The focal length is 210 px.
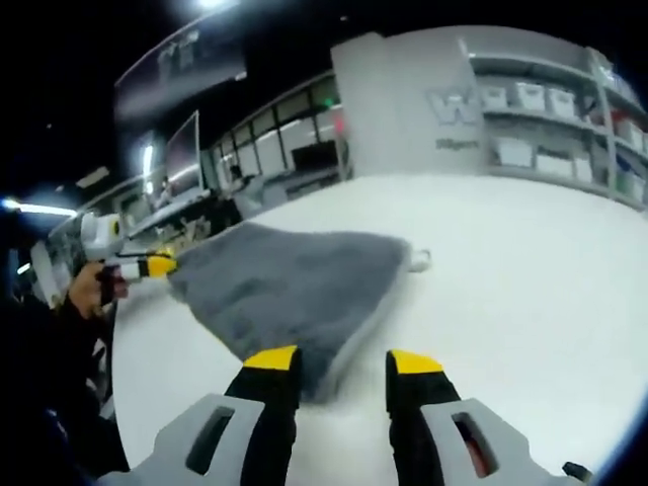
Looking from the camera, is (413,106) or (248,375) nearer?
(248,375)

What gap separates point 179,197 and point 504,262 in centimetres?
85.8

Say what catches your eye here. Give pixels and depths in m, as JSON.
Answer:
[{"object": "towel", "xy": [294, 288], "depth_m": 0.180}, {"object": "small white tag", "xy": [418, 260], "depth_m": 0.238}]

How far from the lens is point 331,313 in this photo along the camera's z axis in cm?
14.5

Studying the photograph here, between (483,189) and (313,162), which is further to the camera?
(313,162)

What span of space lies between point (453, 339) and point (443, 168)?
8.701 feet

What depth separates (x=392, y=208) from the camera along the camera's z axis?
0.466m

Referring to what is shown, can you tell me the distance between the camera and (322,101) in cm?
308.0

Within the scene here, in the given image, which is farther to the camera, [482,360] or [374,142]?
[374,142]

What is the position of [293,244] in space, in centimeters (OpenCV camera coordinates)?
(-5.5, -1.0, 25.8)

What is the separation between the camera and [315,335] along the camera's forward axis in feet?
0.421

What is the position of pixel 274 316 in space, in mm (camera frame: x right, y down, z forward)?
(-47, 47, 150)

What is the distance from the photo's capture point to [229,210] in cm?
274.4

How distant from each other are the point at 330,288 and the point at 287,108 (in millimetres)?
4495

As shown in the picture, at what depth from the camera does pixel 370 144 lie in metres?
2.475

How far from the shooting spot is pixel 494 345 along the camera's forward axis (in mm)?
116

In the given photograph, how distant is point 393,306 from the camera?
0.186 m

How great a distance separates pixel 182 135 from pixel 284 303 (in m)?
0.656
